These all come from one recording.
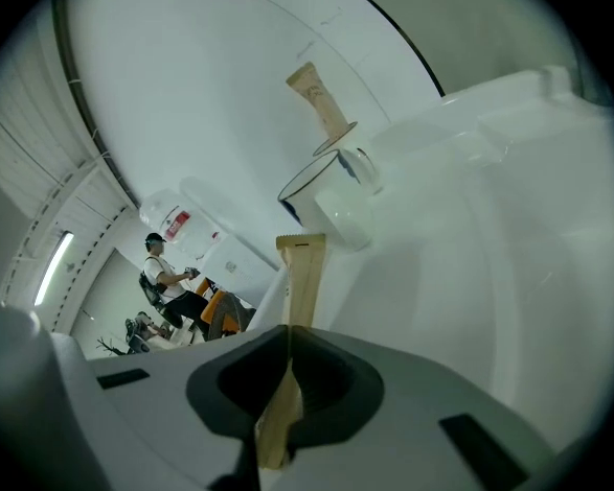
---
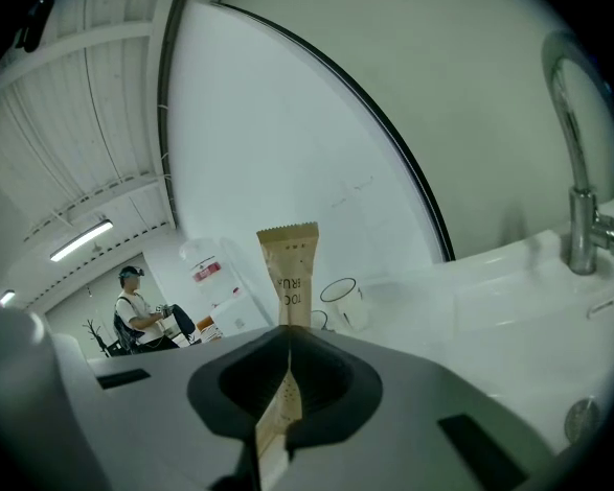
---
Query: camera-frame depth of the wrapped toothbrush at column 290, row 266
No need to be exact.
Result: 0.11 m
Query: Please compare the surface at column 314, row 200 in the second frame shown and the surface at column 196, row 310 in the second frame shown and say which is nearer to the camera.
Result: the surface at column 314, row 200 in the second frame shown
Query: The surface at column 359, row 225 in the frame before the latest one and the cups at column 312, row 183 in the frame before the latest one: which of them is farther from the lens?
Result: the surface at column 359, row 225 in the frame before the latest one
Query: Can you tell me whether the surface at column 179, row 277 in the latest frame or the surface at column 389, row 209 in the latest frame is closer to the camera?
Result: the surface at column 389, row 209 in the latest frame
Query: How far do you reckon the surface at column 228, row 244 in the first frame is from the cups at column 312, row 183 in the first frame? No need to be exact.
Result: 0.86 m
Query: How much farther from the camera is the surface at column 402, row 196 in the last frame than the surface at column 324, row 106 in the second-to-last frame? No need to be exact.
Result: 0.06 m
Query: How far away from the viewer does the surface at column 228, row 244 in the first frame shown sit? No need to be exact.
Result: 0.85 m
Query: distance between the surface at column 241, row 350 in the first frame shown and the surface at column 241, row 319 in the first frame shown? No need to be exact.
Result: 0.56 m
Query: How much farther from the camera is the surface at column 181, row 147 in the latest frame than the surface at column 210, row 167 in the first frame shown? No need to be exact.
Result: 0.40 m
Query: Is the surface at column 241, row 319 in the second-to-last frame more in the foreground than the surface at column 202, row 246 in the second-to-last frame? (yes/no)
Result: yes
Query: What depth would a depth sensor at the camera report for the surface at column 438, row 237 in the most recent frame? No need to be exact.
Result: 0.33 m
